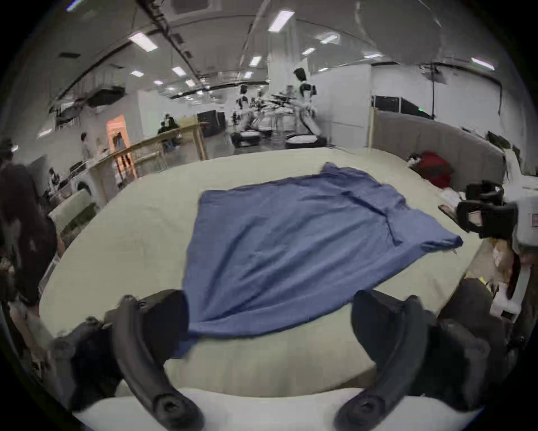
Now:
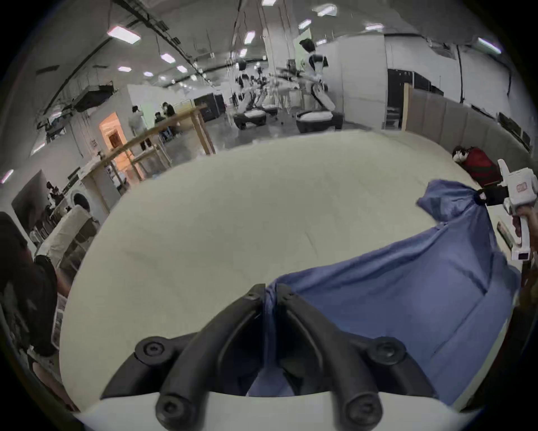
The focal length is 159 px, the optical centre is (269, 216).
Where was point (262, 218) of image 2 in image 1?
[223, 190]
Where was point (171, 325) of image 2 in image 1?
[155, 235]
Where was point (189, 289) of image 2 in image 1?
[172, 219]
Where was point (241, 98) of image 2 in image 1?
[240, 118]
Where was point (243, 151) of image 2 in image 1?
[227, 159]
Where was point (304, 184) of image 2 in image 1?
[256, 176]
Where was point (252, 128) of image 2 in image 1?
[246, 147]
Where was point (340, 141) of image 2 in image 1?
[300, 154]
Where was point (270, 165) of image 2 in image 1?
[240, 167]
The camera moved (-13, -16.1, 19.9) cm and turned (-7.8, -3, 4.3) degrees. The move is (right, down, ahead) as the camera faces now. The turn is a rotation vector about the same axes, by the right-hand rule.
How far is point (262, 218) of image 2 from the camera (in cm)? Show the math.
In image 1: (223, 190)
Lens distortion: small
With the camera's turn undone = (223, 190) rotated by (7.8, 3, -4.3) degrees = (228, 171)
Disparity in y = 171 - 218 = -47 px
Pixels from centre = 171 - 216 = -45 px
Depth = (focal length · move down - pixels from centre · move ahead) / disparity = (159 · (-16.1) - (-45) · 19.9) / (-47) = (-2559.9 - (-895.5)) / (-47) = -1664.4 / (-47) = 35.4 cm
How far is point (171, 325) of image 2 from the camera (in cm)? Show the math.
In image 1: (155, 235)
Lens distortion: too large to triangulate
Depth ≈ 19.3 cm
